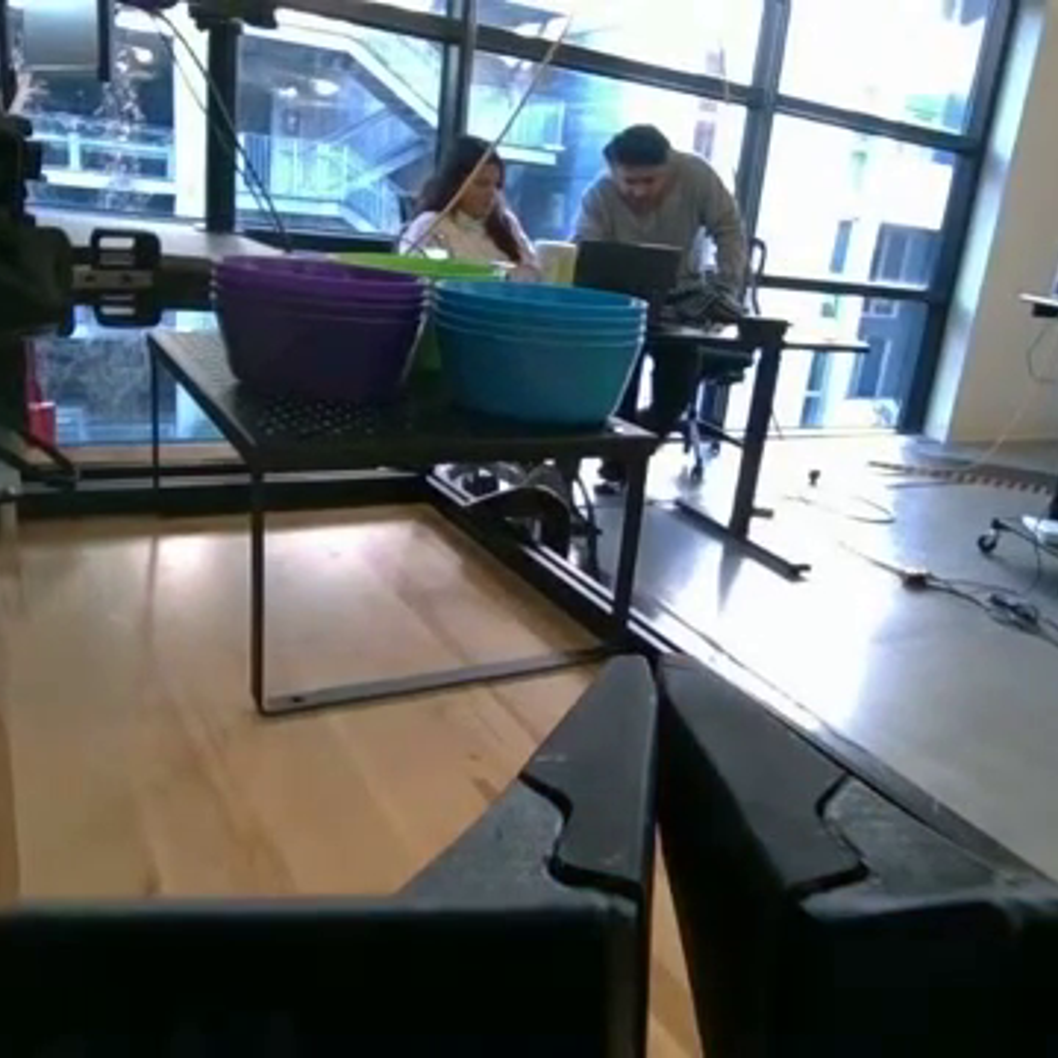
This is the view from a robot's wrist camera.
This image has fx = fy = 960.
If I add a logo on one half, which half makes it overlap the purple plastic bowl @ x=307, y=357, right or left?
1: left 2: right

1

Bucketing x into two bins where bin 0 is the left half, which does the purple plastic bowl @ x=307, y=357 fall in, column 1 or column 0?
1: column 0 2: column 1

1

